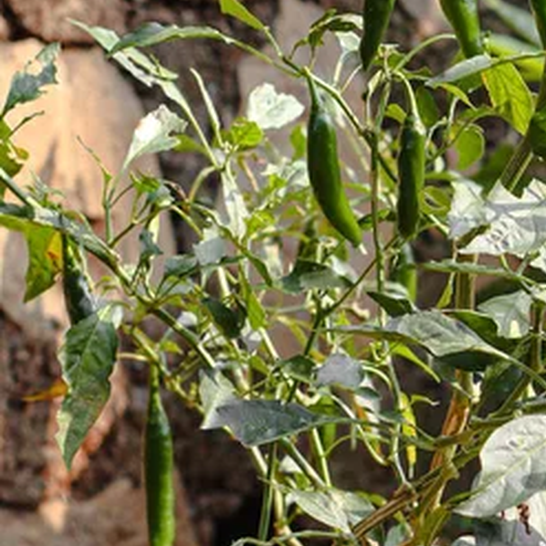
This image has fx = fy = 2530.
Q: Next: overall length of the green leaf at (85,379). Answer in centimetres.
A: Around 6.4 cm
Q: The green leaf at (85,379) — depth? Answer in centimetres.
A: Around 103.9 cm
